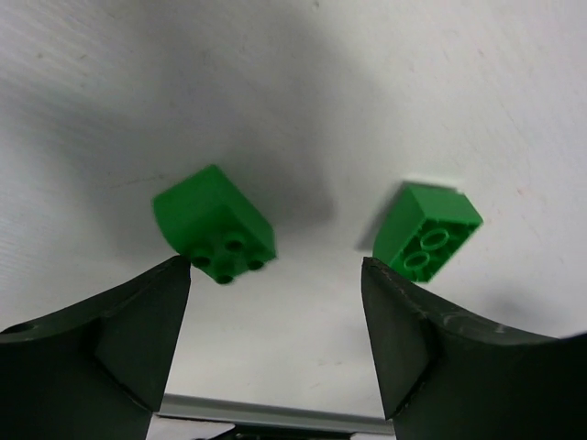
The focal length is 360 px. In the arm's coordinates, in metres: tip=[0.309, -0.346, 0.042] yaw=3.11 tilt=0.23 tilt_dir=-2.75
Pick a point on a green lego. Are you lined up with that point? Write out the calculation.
Green lego: pixel (208, 222)
Going straight down, the gripper lands at: (268, 241)
Gap right in the picture ~ -0.024 m
Gap up in the picture ~ 0.017 m
Picture right, in the arm's axes = (cos(yaw), sin(yaw)) = (cos(3.11), sin(3.11)) = (-1.000, 0.032)
Picture up, in the arm's axes = (-sin(yaw), cos(yaw)) = (-0.032, -1.000)
Move = gap right * picture right + gap up * picture up = -0.024 * (-1.000, 0.032) + 0.017 * (-0.032, -1.000) = (0.023, -0.018) m
Goal = tip + move = (0.309, -0.346) + (0.023, -0.018) = (0.332, -0.364) m
Length of the move = sqrt(0.023**2 + (-0.018)**2) = 0.029 m
Lined up (within 0.02 m)? 0.029 >= 0.02, so no
